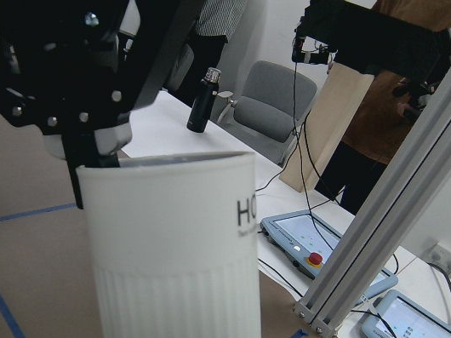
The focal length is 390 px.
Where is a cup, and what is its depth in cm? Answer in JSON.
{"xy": [173, 226], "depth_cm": 15.9}
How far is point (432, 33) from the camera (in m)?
0.949
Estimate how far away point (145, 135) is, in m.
1.299
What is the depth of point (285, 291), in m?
0.660
